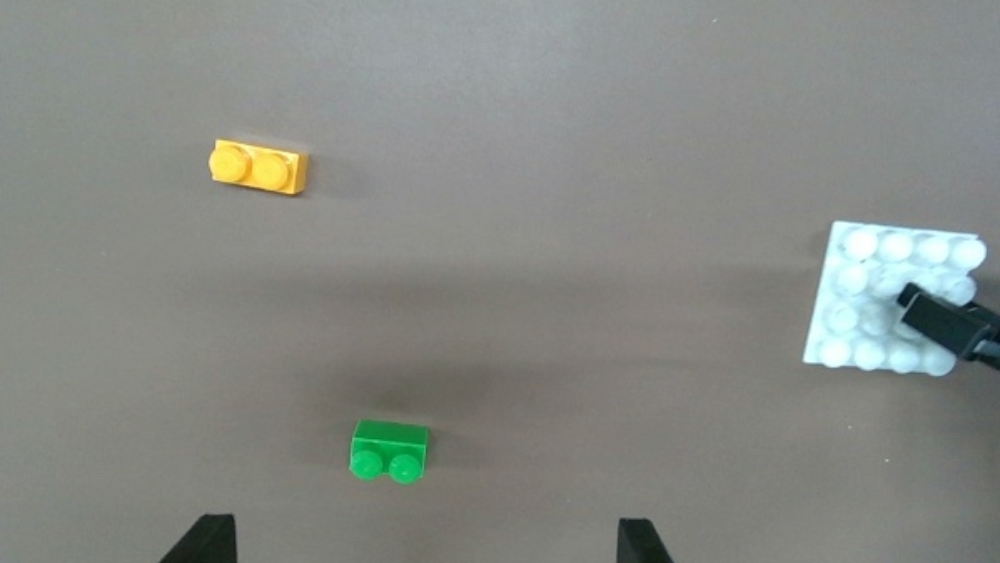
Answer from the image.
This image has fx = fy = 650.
1. Which of the gripper's sides, left or right, faces away from the green brick at (389,448) from the wrist camera's view?
Right
2. Which way should a virtual pan shift the view, right or left, so that the yellow block at (241,164) drifts toward the centre?
Left
3. Which side of the image centre is crowded by the yellow block at (241,164), right or left?
Left
